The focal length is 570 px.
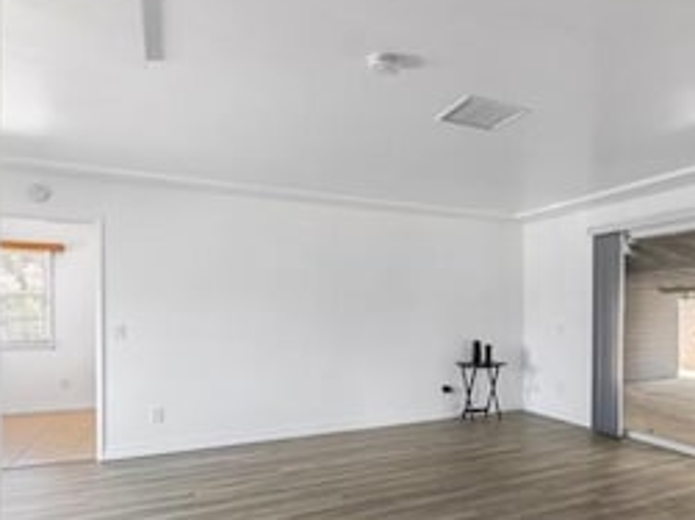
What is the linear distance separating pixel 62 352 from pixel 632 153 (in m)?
7.45

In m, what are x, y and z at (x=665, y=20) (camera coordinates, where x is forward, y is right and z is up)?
(2.16, 1.31, 0.94)

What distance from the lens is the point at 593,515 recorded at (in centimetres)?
308

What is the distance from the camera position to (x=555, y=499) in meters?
3.42

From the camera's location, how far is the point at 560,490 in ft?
11.7

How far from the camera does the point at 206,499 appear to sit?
395cm

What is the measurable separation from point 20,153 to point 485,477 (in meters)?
4.20

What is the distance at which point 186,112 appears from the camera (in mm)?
3753

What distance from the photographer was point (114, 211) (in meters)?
5.53

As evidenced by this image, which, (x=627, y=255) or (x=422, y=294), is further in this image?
(x=422, y=294)

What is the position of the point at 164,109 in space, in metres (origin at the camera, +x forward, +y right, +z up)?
(3.74, -0.92, 0.81)

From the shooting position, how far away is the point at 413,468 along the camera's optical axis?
438 centimetres

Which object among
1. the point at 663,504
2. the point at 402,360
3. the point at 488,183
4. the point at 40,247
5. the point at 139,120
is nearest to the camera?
the point at 663,504

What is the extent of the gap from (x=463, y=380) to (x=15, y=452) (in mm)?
4333

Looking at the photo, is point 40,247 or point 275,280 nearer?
point 275,280

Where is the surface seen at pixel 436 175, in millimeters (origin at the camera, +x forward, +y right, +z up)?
(4858, 856, 665)

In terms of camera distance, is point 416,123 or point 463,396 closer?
point 416,123

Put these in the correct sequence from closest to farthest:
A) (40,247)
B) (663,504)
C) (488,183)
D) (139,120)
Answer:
(663,504)
(139,120)
(488,183)
(40,247)

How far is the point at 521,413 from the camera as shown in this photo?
6446mm

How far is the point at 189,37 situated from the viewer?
2764 mm

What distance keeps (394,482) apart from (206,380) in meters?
2.25

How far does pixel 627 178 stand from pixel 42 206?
479cm

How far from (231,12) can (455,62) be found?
955 mm
